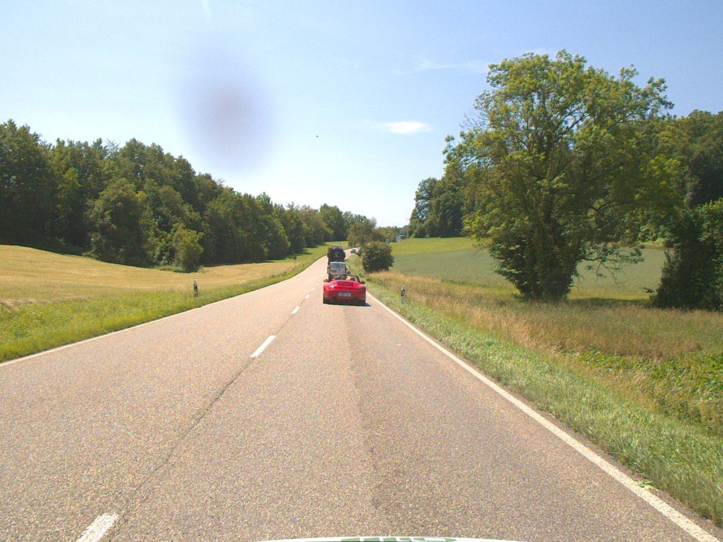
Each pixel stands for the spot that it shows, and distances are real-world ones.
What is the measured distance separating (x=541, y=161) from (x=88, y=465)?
59.3m

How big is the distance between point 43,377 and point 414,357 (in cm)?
624

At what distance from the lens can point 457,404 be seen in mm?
8496

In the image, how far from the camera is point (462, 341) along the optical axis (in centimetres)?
1456

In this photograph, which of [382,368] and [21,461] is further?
[382,368]

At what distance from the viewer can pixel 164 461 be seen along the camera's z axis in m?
5.84

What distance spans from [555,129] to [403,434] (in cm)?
5750

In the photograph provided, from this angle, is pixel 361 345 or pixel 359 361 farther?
pixel 361 345

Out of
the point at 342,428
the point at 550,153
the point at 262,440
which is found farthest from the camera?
the point at 550,153

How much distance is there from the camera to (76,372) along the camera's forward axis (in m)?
10.3

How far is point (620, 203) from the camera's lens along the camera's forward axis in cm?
5842

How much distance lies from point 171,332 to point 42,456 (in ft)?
37.7

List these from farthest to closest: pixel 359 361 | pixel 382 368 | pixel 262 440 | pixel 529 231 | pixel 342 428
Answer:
1. pixel 529 231
2. pixel 359 361
3. pixel 382 368
4. pixel 342 428
5. pixel 262 440

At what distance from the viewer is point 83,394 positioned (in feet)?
28.0

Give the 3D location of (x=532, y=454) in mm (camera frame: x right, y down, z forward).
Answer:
(1494, 1521, 6368)

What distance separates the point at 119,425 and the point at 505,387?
5.23 metres

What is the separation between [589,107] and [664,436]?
55.2 metres

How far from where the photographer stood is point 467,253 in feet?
214

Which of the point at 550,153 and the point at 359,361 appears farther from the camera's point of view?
the point at 550,153

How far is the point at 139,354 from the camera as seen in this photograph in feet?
41.3

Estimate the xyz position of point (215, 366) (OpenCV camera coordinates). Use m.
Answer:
(-2.26, 1.40, 11.26)

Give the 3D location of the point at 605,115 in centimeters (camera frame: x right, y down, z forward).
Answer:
(1890, -1148, 5656)

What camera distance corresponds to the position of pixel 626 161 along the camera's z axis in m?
56.4
